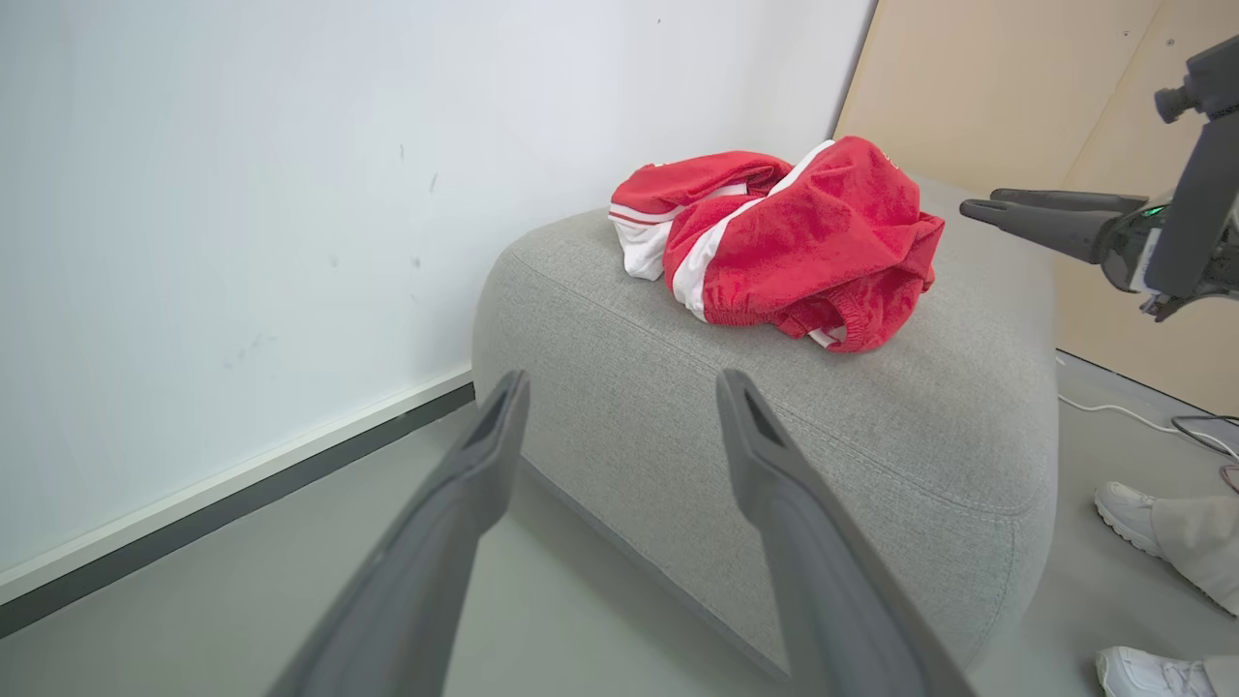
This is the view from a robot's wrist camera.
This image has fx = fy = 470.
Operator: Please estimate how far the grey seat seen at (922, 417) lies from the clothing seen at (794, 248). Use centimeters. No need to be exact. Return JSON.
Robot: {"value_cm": 16}
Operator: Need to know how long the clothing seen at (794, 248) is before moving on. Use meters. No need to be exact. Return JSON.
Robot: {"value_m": 0.26}
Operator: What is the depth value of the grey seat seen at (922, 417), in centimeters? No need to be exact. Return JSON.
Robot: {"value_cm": 33}
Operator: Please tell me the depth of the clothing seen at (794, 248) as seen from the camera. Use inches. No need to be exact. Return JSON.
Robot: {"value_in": 14}
